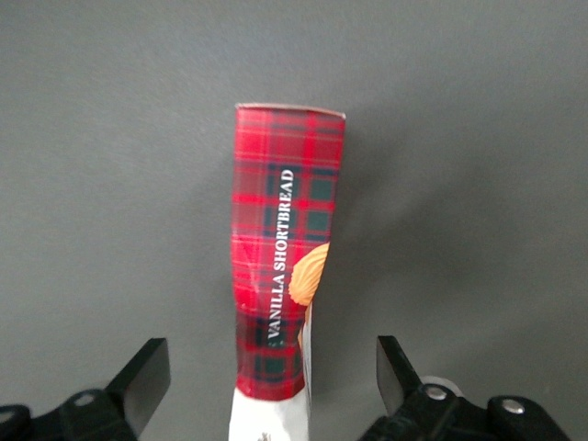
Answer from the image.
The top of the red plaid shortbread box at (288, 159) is 10.6 cm above the table.
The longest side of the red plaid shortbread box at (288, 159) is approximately 11.9 cm.
